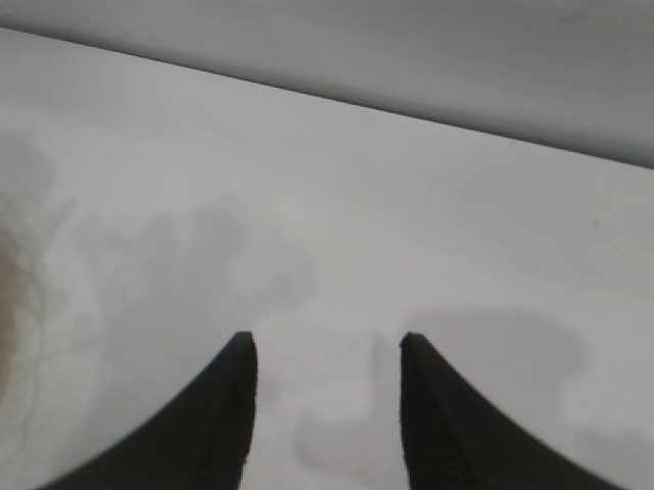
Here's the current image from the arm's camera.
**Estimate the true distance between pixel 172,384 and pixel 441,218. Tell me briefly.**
Best guess: 19.9 cm.

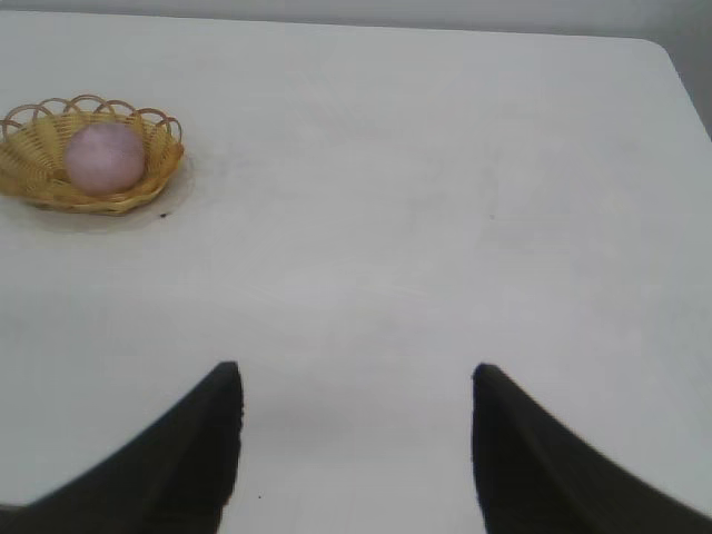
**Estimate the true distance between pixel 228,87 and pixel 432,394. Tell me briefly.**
Best guess: 40.3 cm.

